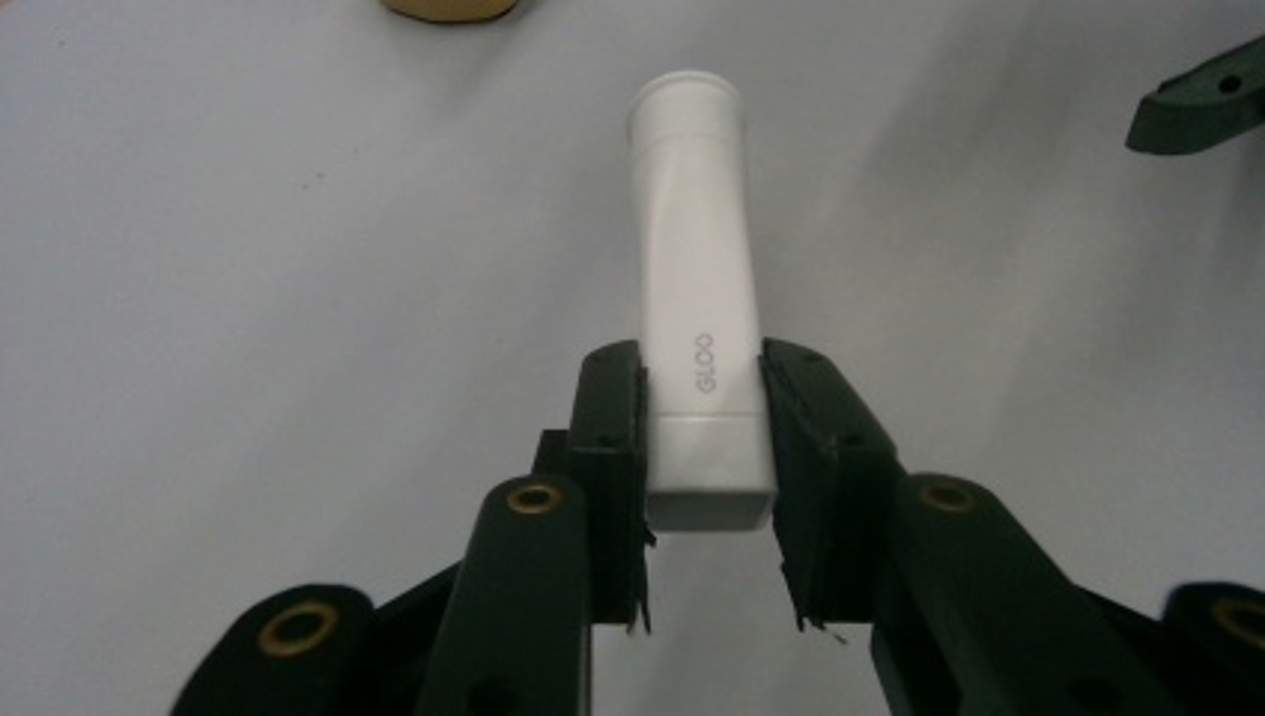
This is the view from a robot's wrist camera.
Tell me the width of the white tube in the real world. 16 mm.
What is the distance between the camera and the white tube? 83 mm.
